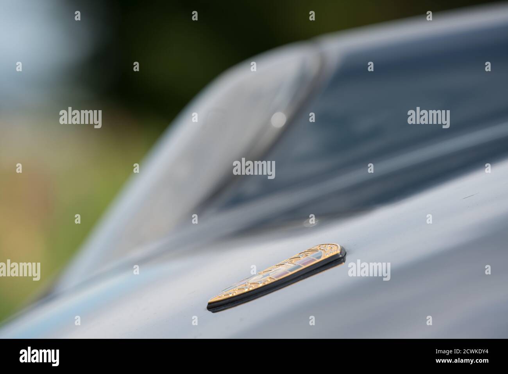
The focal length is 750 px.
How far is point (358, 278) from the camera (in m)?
0.278
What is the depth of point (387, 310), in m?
0.263
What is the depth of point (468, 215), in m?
0.285
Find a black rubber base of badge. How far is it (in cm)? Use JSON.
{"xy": [278, 283], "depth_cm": 29.1}
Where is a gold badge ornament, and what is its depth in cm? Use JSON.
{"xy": [279, 276], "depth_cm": 29.4}
